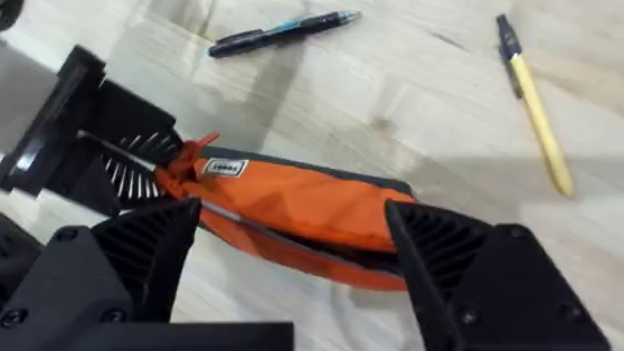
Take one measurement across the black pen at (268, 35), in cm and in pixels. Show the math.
Physical size ≈ 14.4 cm
Edges: (208, 51), (360, 13)
Size in the image = √((360 − 208)² + (51 − 13)²) = 157 px
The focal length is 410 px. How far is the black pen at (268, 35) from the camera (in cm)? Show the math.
Depth = focal length × physical size / size in the image = 410 × 14.4 / 157 = 37.6 cm
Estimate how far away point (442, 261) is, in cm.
14.0
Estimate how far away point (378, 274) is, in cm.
28.3
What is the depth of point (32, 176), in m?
0.249
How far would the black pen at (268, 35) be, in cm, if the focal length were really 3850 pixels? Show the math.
Depth = focal length × physical size / size in the image = 3850 × 14.4 / 157 = 353.1 cm
